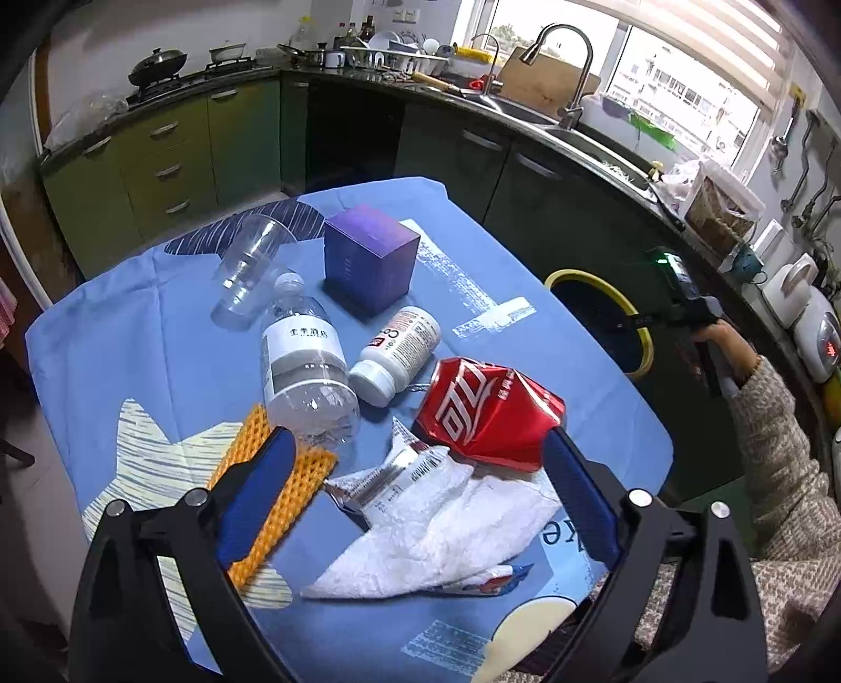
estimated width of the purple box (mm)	94
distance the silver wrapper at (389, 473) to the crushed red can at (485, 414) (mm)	81
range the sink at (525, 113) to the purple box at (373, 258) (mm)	1137
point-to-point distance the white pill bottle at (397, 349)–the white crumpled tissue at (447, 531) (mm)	144
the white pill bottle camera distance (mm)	258
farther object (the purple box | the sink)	sink
